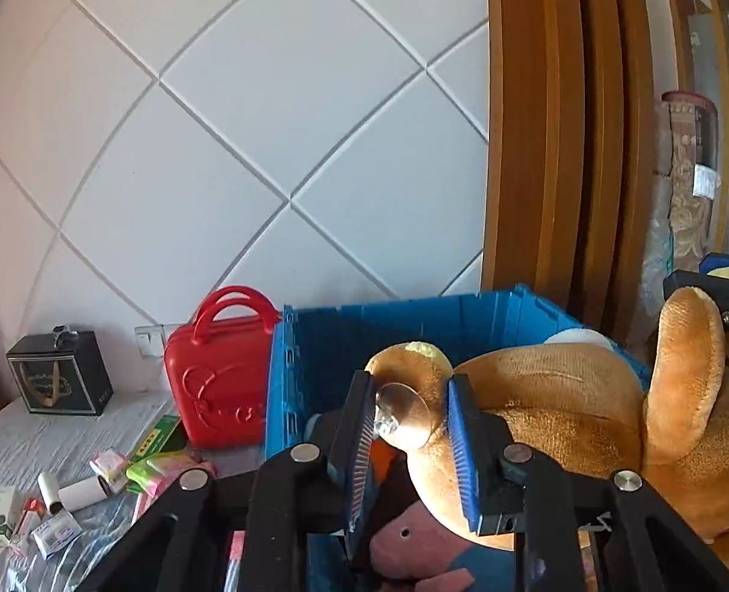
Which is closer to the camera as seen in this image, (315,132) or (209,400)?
(209,400)

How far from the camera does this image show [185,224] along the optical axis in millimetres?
723

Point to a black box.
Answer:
[57, 374]

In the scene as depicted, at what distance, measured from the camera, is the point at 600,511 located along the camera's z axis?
2.23 inches

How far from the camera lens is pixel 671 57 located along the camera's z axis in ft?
2.529

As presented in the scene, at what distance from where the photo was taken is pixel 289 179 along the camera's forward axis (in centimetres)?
73.8

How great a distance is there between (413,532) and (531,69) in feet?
2.761

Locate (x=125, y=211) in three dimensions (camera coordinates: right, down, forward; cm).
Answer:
(-54.0, -18.2, 68.2)

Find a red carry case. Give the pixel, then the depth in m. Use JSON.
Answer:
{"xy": [216, 374], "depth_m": 0.583}

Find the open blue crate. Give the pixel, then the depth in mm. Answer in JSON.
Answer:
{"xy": [384, 333], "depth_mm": 583}

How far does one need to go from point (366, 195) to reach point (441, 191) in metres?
0.176

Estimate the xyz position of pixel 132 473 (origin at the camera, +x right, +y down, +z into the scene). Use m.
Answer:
(-0.403, 0.297, 0.481)

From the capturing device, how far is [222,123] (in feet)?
2.195

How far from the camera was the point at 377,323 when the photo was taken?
57.6 centimetres

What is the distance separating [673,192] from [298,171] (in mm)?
1065

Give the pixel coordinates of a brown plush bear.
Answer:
(564, 423)

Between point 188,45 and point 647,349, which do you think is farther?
point 647,349

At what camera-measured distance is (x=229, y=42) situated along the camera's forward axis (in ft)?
1.994

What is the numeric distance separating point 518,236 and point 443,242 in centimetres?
17.8

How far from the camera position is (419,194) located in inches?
31.46

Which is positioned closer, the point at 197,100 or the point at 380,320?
the point at 380,320
